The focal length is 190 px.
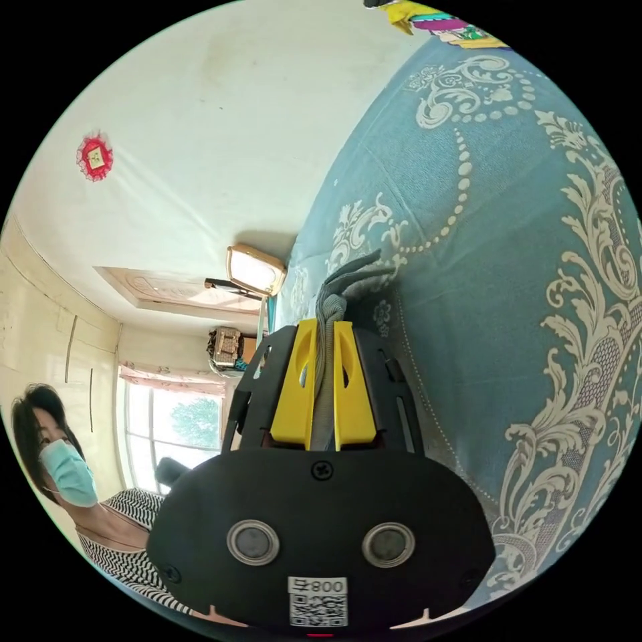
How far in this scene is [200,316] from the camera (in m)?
2.017

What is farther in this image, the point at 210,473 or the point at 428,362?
the point at 428,362

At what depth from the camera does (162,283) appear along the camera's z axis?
1327mm

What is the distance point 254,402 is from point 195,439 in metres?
3.851

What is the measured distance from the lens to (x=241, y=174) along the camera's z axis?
500 millimetres

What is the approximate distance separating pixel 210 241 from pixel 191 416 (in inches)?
124.87

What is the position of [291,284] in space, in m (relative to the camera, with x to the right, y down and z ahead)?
(-0.127, -0.201, 0.841)

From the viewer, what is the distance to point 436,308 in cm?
16.3

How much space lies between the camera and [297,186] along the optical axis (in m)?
0.575

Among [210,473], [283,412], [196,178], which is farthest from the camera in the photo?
[196,178]

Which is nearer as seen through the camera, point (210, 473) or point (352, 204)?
point (210, 473)

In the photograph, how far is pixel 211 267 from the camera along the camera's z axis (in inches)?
42.60

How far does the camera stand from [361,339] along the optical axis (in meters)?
0.100

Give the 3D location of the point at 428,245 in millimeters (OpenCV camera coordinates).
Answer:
(120, -91, 175)

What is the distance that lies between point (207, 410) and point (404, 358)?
3571mm

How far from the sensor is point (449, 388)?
137 mm

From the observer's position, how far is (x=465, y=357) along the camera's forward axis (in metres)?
0.128

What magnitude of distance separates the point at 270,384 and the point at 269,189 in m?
0.759

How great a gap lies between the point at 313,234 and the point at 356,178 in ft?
0.912

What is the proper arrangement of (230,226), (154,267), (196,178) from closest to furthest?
(196,178) < (230,226) < (154,267)

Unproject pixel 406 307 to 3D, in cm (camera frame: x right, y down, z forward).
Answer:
(10.0, -2.4, 20.2)

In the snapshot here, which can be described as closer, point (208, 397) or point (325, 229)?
point (325, 229)

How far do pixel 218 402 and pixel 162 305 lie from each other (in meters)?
1.876
